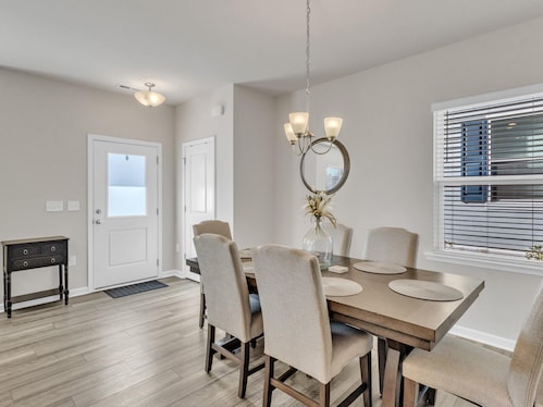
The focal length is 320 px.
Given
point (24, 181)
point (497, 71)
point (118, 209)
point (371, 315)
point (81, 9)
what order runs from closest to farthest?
point (371, 315), point (81, 9), point (497, 71), point (24, 181), point (118, 209)

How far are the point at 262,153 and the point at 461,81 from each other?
2.37 meters

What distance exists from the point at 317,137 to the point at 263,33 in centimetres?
157

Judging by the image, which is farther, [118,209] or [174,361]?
[118,209]

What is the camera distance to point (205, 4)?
2.30m

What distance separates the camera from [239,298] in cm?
206

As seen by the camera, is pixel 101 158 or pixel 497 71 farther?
pixel 101 158

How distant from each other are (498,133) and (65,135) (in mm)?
4695

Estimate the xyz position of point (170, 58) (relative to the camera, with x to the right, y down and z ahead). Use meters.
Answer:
(-1.05, -1.50, 3.22)

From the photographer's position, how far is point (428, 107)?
3.16 m

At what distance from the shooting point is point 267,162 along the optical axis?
4416 mm

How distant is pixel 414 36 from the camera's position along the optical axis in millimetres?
2813

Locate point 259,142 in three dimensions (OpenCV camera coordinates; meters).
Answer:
(-0.17, -0.84, 4.30)

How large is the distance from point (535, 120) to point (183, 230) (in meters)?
4.30

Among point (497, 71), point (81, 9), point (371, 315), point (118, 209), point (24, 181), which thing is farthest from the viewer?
point (118, 209)

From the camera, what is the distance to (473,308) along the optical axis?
295cm

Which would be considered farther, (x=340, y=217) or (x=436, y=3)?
(x=340, y=217)

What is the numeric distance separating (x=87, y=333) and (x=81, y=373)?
74cm

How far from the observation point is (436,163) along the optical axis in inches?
123

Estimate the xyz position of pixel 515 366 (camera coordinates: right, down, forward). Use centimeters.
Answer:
(102, 68, 140)

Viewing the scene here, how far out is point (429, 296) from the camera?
69.4 inches

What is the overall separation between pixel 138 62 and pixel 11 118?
5.42 ft

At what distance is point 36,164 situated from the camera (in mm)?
3698
